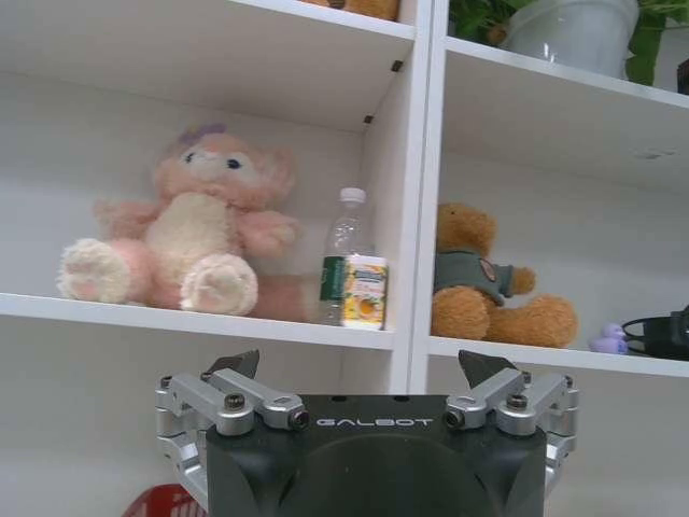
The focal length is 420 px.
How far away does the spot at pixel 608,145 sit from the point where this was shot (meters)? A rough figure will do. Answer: It's 0.66 m away.
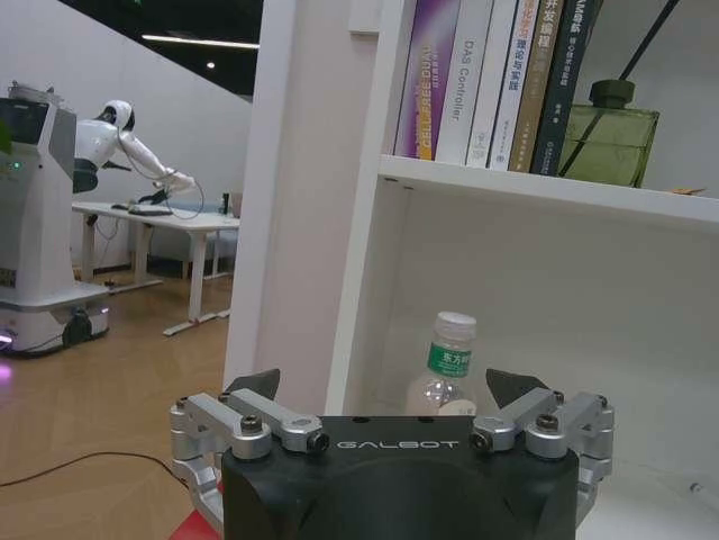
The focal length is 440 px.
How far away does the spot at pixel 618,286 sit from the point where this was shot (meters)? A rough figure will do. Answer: It's 0.58 m away.
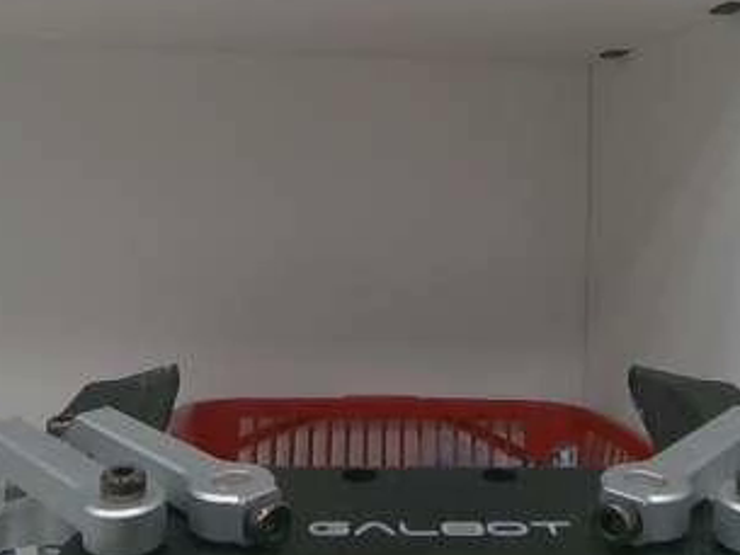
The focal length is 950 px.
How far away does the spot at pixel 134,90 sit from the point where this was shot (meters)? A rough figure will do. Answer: It's 0.56 m away.
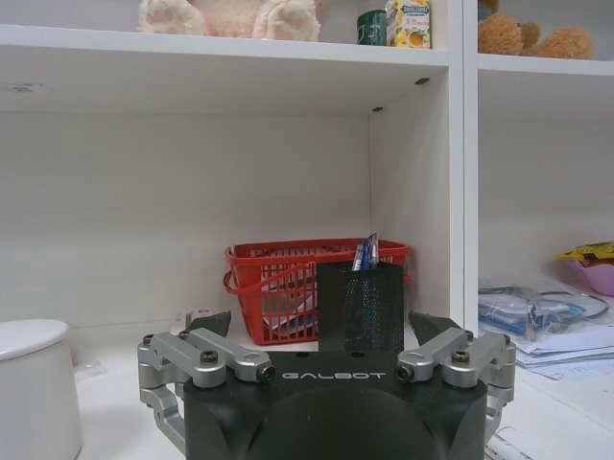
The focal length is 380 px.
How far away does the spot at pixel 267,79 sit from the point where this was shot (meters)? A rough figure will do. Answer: It's 0.44 m away.
